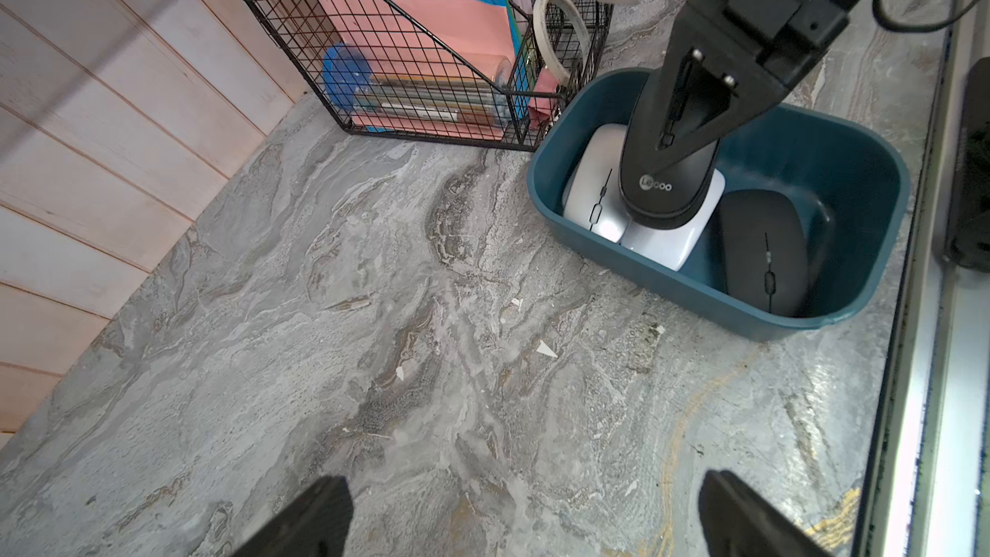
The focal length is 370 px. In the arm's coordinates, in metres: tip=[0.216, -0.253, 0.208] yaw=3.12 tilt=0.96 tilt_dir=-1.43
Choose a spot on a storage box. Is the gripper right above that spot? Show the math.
Storage box: at (710, 304)
Going straight down, the gripper lands at: (585, 480)
Gap right in the picture ≈ 0.095 m
Gap up in the picture ≈ 0.100 m
Picture right, in the arm's axes = (cos(yaw), sin(yaw)) = (cos(3.12), sin(3.12)) = (-1.000, 0.022)
Picture up, in the arm's axes = (-sin(yaw), cos(yaw)) = (-0.022, -1.000)
Move = gap right * picture right + gap up * picture up = 0.095 * (-1.000, 0.022) + 0.100 * (-0.022, -1.000) = (-0.097, -0.098) m
Target = tip + move = (0.216, -0.253) + (-0.097, -0.098) = (0.119, -0.351) m
Distance to move = sqrt((-0.097)^2 + (-0.098)^2) = 0.138 m
Lined up (within 0.02 m)? 0.138 >= 0.02, so no
